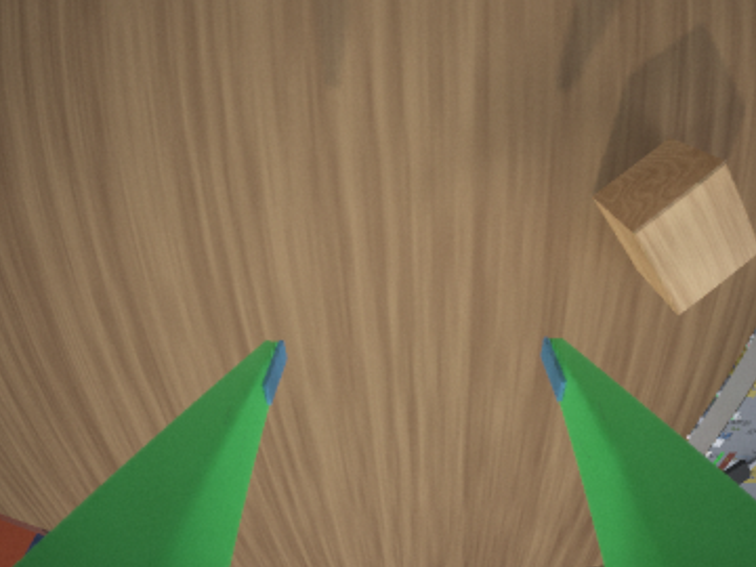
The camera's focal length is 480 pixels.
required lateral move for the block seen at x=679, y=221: right
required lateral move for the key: right
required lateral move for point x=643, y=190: right
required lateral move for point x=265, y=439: left
